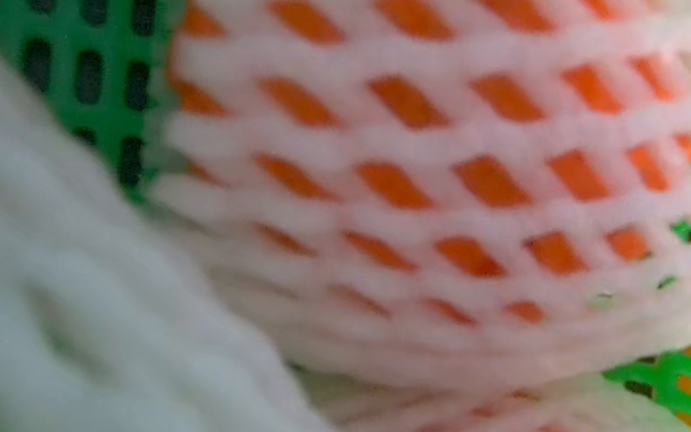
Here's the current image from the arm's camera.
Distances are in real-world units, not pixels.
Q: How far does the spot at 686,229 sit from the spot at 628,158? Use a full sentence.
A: The spot at 628,158 and the spot at 686,229 sit about 0.014 metres from each other.
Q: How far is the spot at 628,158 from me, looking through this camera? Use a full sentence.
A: Relative to the camera, the spot at 628,158 sits at a depth of 0.066 metres.
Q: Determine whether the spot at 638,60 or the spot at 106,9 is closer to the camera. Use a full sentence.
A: Weighing the spot at 638,60 against the spot at 106,9 for camera distance, the nearer is the spot at 638,60.
